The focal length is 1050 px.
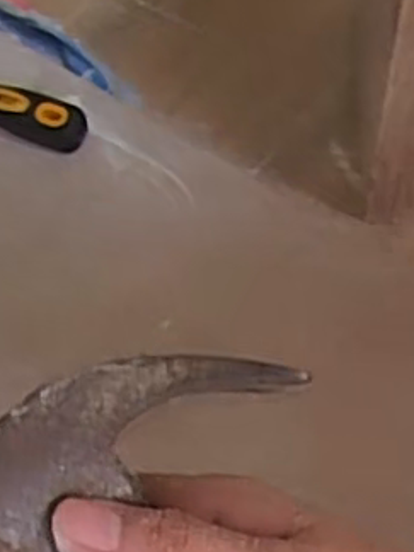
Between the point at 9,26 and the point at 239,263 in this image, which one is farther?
the point at 9,26

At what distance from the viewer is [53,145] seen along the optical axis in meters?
0.685

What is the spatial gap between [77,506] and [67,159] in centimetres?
46.4

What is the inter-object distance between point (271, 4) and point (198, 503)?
614mm

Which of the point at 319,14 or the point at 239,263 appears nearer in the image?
the point at 239,263

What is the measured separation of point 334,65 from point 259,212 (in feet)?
0.559

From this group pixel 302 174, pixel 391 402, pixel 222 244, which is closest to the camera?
pixel 391 402

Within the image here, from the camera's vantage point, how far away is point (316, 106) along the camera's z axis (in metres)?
0.746

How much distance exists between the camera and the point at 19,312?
0.633 m

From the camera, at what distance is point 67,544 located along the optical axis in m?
0.239

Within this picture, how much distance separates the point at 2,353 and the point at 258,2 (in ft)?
1.193

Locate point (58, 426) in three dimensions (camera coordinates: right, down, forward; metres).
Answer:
(-0.036, 0.037, 0.252)

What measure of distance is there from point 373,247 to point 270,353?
105mm

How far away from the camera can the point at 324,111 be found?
74.5 cm

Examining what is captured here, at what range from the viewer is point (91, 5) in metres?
0.823

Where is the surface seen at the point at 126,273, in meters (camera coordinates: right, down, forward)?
(-0.049, -0.001, 0.639)

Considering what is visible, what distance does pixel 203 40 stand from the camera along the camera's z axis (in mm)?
801

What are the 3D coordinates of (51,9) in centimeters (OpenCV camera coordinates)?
(-11.9, -20.3, 81.0)

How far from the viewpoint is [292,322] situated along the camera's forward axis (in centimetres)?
60.6

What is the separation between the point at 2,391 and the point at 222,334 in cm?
13.2

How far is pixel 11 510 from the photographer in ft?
0.804

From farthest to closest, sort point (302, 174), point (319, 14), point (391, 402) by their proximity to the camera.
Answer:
point (319, 14) > point (302, 174) > point (391, 402)
